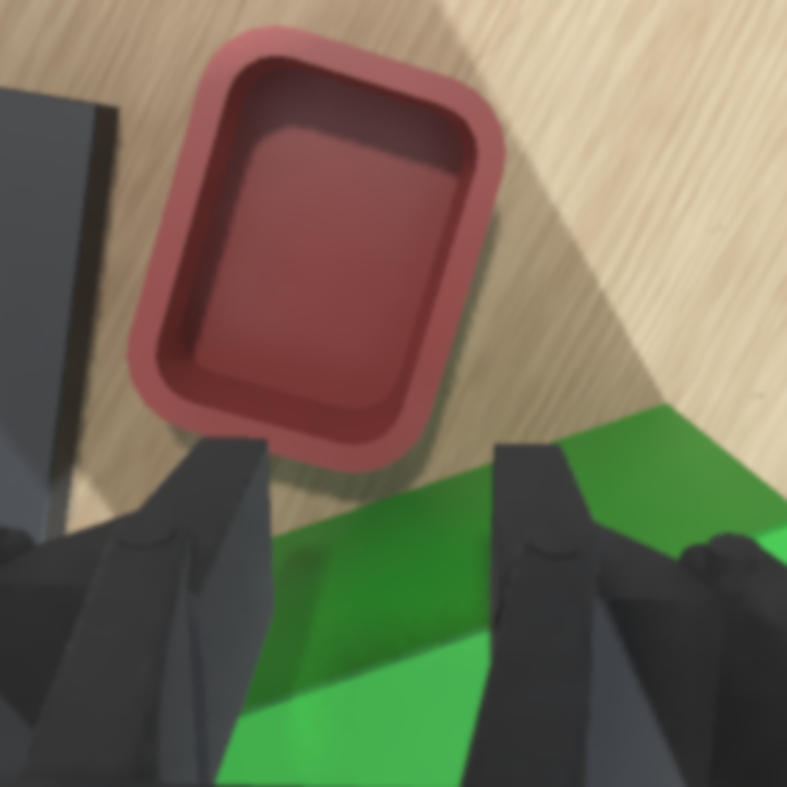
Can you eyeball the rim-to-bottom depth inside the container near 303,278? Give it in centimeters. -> 3 cm
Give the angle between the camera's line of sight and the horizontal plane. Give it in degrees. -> 78 deg
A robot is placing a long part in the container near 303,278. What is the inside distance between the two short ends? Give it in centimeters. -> 6 cm
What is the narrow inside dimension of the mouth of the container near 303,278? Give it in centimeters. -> 4 cm
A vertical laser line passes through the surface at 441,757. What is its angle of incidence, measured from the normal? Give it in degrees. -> 0 deg
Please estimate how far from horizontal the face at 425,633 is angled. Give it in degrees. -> 89 deg
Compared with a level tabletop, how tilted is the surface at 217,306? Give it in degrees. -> 0 deg
